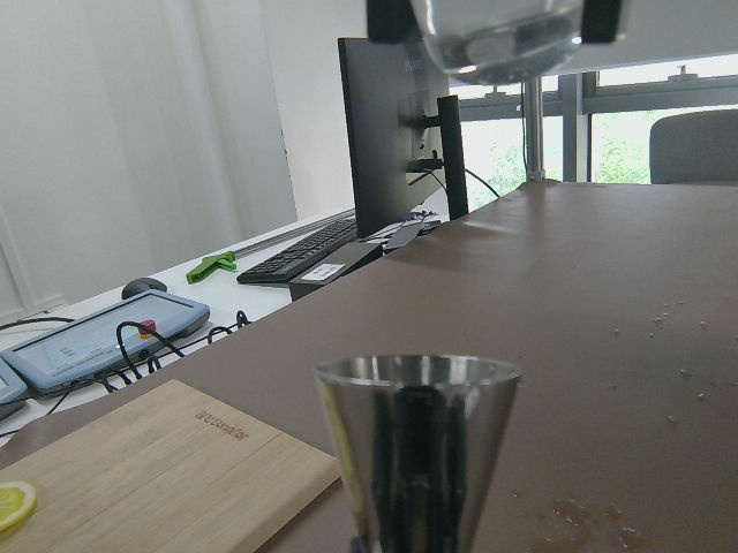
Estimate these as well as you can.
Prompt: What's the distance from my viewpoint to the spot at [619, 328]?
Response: 57.2 cm

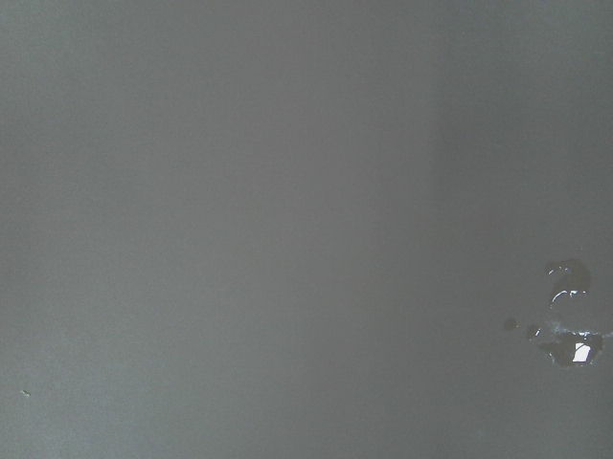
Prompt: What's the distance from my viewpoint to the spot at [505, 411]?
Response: 34.6 cm

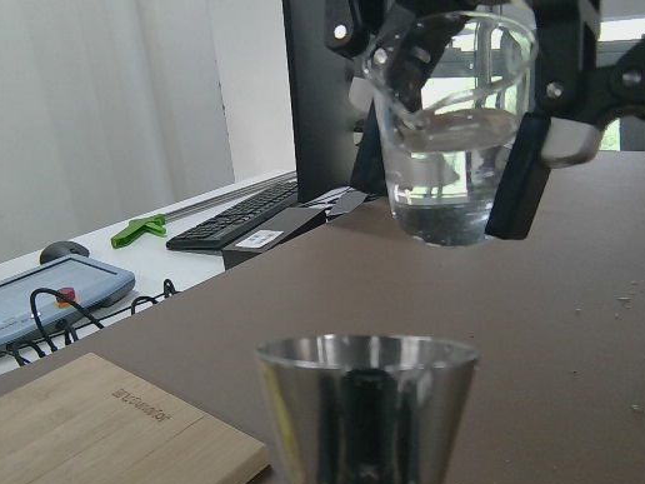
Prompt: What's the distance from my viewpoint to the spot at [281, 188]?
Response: 142.8 cm

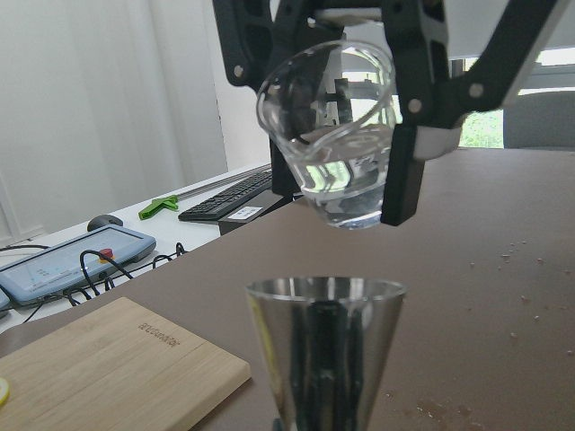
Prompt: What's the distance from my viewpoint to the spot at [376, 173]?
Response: 15.9 cm

